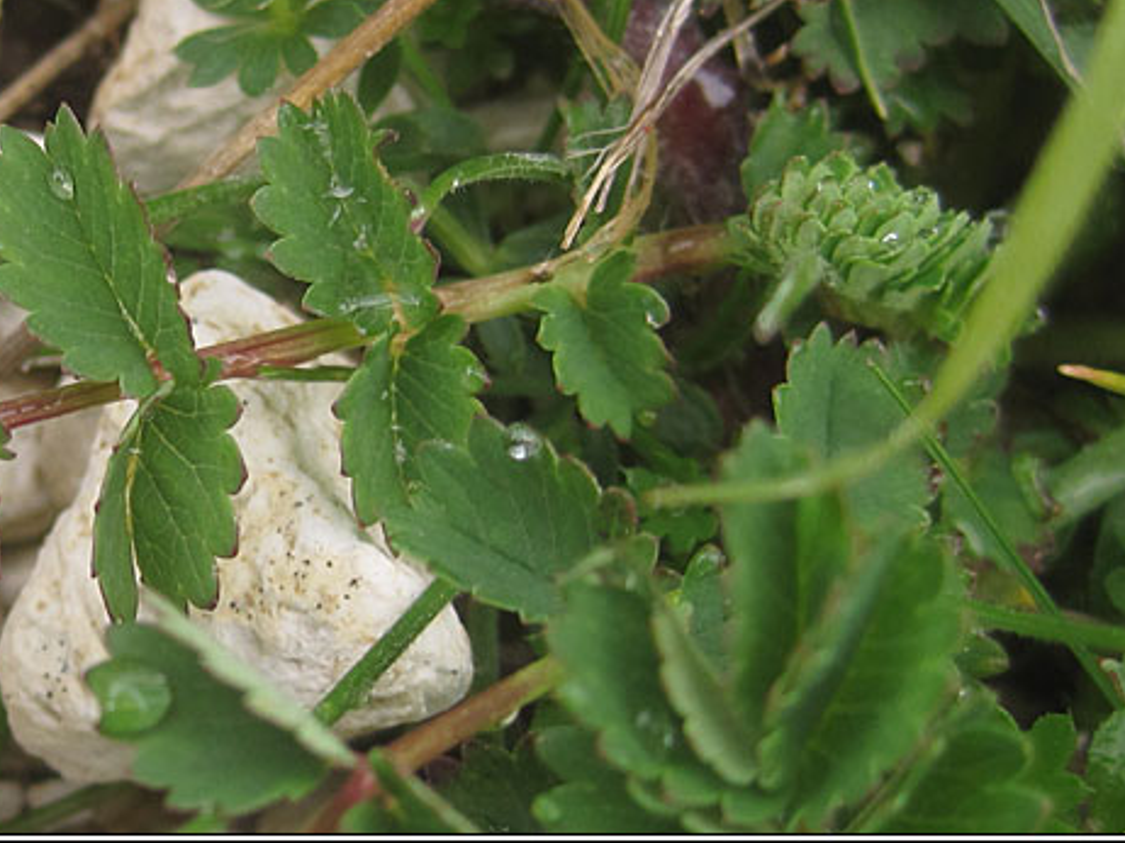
Compute the depth of the white limestone stone at (264, 585) in camera coordinates.
[A] 0.030 meters
[B] 0.125 meters
[C] 0.061 meters
Answer:
B
the depth at pixel (770, 62)?
[A] 1.126 meters
[B] 0.139 meters
[C] 0.561 meters
[D] 0.279 meters
Answer:
B
If I'm looking through this camera, how far away is the green leaf at (865, 678)?
[A] 0.061 meters
[B] 0.037 meters
[C] 0.162 meters
[D] 0.099 meters
Answer:
D
How far from the camera would you say pixel (23, 18) is?
[A] 0.156 meters
[B] 0.228 meters
Answer:
A
If you stretched a string from the white limestone stone at (264, 585) straight to the green leaf at (865, 678), how long would it be?
[A] 0.039 meters
[B] 0.010 meters
[C] 0.019 meters
Answer:
A
